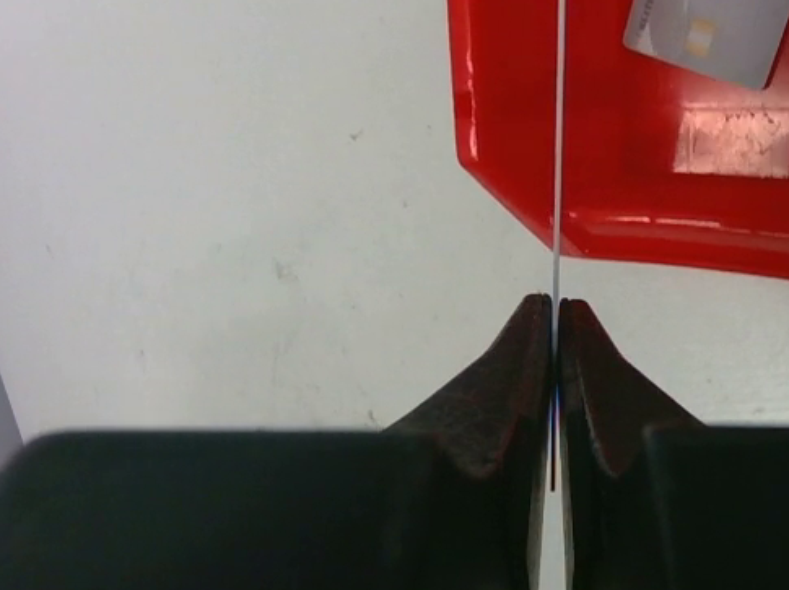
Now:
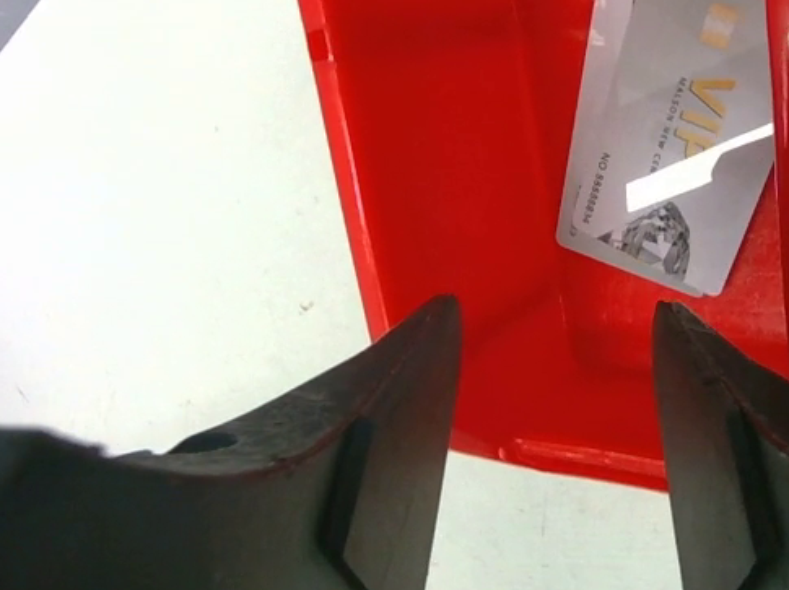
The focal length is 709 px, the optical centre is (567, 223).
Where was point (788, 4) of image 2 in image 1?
out of view
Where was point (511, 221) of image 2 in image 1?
[583, 3]
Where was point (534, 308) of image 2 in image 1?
[592, 97]
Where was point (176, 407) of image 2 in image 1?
[205, 254]
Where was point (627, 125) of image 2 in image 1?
out of view
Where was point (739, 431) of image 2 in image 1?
on the gripper
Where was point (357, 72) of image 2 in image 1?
out of view
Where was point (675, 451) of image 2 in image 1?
on the gripper
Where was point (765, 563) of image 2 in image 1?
on the gripper
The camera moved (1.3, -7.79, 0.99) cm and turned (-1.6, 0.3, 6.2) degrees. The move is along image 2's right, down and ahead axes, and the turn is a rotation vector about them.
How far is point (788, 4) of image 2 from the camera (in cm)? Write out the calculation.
Match in image 1: out of view, so can't triangulate
Depth by eye ≈ 11.4 cm
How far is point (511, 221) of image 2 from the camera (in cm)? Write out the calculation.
Match in image 1: (583, 3)
Lens distortion: small
Without the rotation = (583, 3) rotated by (1.6, -0.3, -6.2) degrees = (554, -19)
Parallax in y = -19 − 221 = -240 px
Pixels from centre = -19 − 223 = -242 px
Depth = (focal length × move down − pixels from centre × move ahead) / parallax = (709 × (-7.79) − (-242) × 0.99) / (-240) = (-5523.11 − (-239.58)) / (-240) = -5283.53 / (-240) = 22.0 cm
